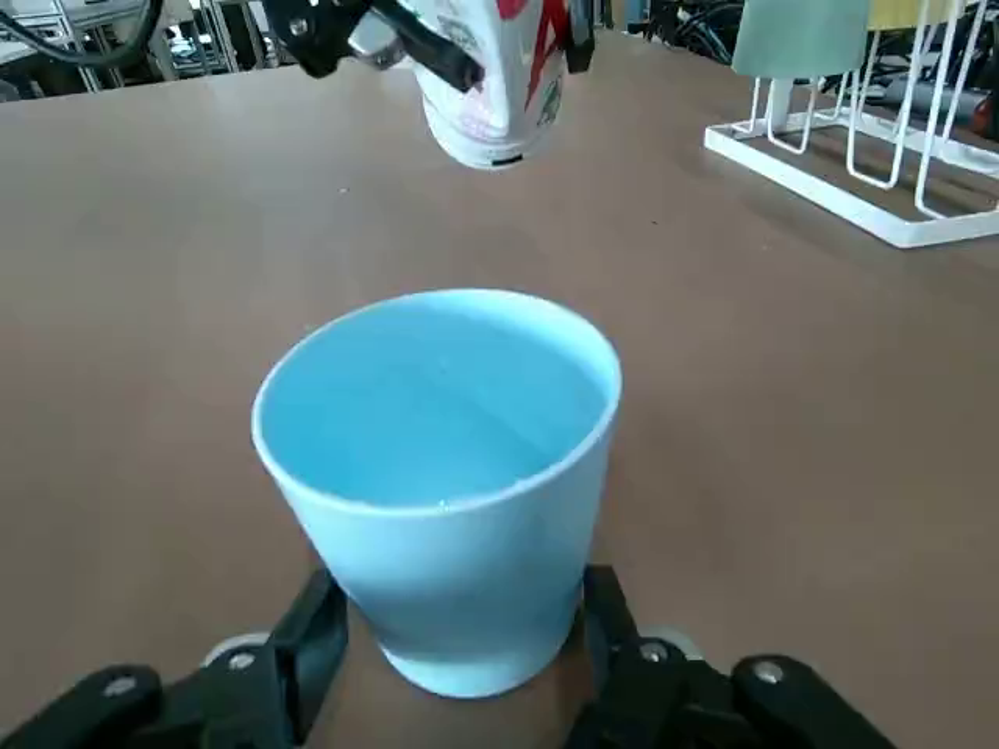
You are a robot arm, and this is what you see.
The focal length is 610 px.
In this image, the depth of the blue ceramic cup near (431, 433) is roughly 6.8 inches.
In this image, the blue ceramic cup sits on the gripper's left.
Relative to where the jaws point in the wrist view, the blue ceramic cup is 1.4 inches up.
